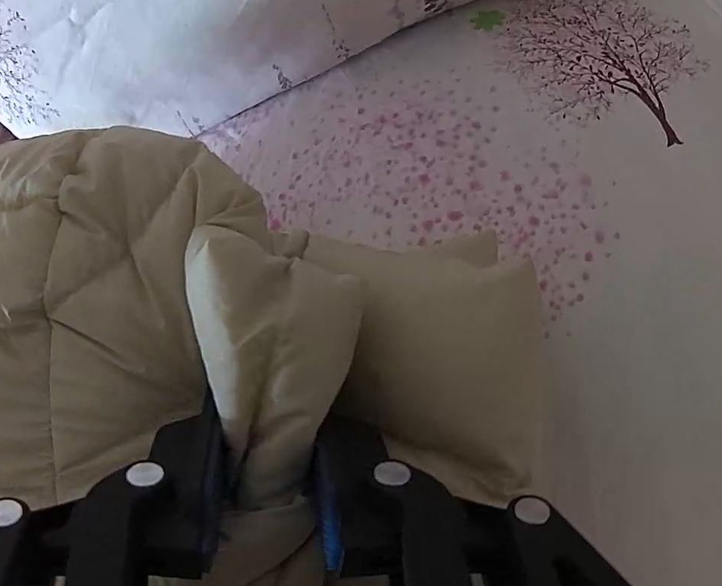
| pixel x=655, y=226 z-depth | 162 mm. |
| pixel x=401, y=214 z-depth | 207 mm. |
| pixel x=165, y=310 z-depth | 117 mm. |
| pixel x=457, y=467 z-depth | 121 mm. |
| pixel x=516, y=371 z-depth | 125 mm. |
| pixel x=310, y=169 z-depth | 237 mm. |
